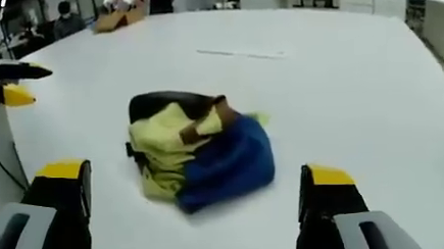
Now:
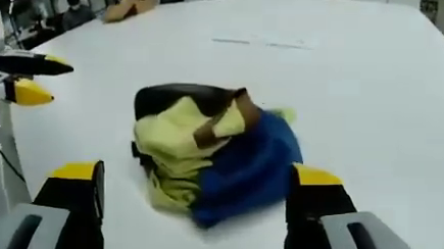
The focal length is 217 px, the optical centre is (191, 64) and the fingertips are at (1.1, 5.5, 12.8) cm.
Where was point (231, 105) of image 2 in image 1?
[211, 110]
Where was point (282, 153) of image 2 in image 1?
[256, 149]
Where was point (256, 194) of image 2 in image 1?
[234, 182]
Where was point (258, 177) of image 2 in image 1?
[235, 167]
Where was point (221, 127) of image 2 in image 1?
[202, 127]
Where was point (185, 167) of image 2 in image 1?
[173, 160]
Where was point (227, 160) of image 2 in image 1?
[207, 155]
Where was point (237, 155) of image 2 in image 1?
[216, 150]
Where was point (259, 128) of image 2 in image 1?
[235, 128]
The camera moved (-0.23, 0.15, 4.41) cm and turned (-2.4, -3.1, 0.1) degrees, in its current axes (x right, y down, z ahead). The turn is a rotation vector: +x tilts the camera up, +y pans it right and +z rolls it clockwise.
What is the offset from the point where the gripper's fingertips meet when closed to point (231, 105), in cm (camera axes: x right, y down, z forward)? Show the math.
Same point in image 1: (211, 110)
Lens distortion: small
With the camera's turn undone = (211, 110) rotated by (2.4, 3.1, -0.1) degrees = (223, 101)
Disparity in x = 223 − 231 = -8 px, too small to triangulate
Depth by eye ≈ 22.1 cm
Right of the camera = (x − centre x) × depth ÷ focal length = (231 − 191) × 22.1 ÷ 217 = 4.1 cm
Down from the camera = (y − centre y) × depth ÷ focal length = (105 − 64) × 22.1 ÷ 217 = 4.2 cm
Offset = (right, down, depth) − fingertips = (4.1, 4.2, 22.1) − (1.1, 5.5, 12.8) = (3.0, -1.3, 9.3) cm
Between the fingers? no
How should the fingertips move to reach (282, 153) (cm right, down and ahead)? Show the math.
Same point in image 1: (256, 149)
Lens distortion: too large to triangulate
Depth by eye ≈ 18.5 cm
Right of the camera ≈ 8.8 cm
Down from the camera ≈ 8.7 cm
Offset = (right, down, depth) − fingertips = (8.8, 8.7, 18.5) − (1.1, 5.5, 12.8) = (7.7, 3.2, 5.7) cm
Between the fingers? no
